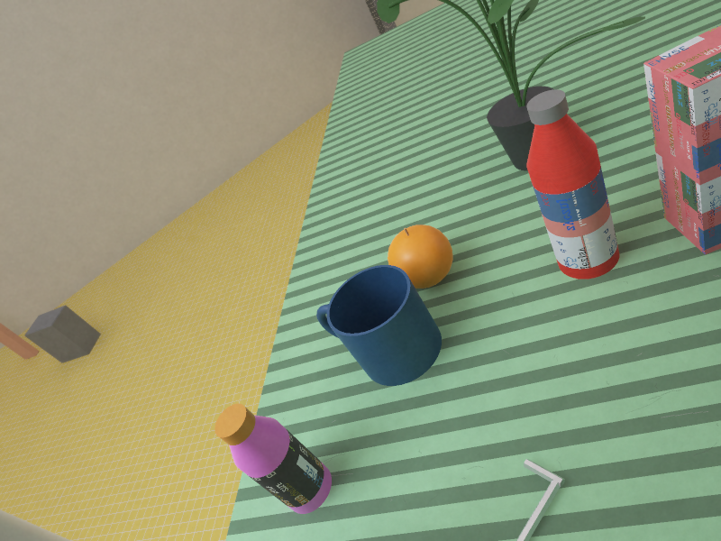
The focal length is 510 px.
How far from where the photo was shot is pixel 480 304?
0.540 m

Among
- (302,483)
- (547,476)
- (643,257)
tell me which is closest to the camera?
(547,476)

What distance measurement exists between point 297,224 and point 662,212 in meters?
2.054

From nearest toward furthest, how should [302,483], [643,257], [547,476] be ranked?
1. [547,476]
2. [302,483]
3. [643,257]

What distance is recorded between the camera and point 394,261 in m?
0.568

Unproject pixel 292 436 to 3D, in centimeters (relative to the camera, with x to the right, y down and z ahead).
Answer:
(-5.9, 14.4, 44.0)

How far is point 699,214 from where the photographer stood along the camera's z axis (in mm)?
433

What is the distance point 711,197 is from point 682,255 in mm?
69

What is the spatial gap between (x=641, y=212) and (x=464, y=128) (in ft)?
1.180

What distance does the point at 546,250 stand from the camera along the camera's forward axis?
55.1 cm

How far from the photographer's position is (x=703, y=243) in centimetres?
45.1

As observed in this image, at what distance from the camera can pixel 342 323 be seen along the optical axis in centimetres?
53.0

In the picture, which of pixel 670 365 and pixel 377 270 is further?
pixel 377 270

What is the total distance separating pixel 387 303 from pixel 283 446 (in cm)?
20.2

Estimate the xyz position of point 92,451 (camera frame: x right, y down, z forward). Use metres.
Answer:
(-1.029, 0.694, 1.949)

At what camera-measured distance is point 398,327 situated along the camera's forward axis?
0.470m

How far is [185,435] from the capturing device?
1.765m

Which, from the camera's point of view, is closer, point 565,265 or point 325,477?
point 325,477

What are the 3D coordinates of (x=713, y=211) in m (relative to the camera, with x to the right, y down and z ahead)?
(0.298, -0.050, 0.428)

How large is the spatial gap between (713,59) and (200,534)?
157.2 cm

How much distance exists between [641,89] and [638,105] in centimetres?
3.7

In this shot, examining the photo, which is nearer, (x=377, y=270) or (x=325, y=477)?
(x=325, y=477)

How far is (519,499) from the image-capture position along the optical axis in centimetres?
38.5
